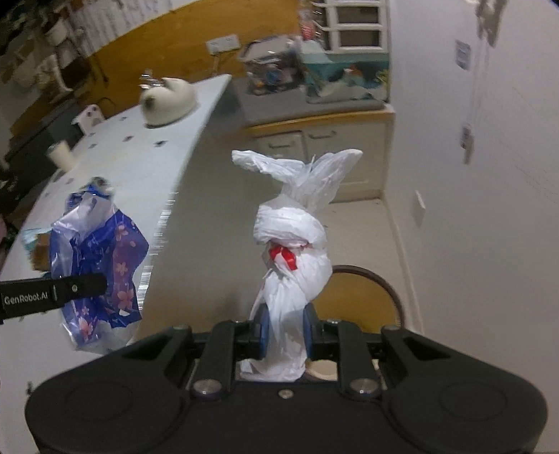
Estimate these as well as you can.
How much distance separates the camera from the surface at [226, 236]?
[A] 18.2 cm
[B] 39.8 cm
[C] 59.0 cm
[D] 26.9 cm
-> [C] 59.0 cm
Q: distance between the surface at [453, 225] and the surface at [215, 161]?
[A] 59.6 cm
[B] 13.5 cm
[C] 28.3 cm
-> [A] 59.6 cm
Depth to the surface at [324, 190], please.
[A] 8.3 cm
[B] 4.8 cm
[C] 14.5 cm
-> [C] 14.5 cm
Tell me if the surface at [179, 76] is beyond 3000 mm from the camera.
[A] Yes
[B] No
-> [B] No
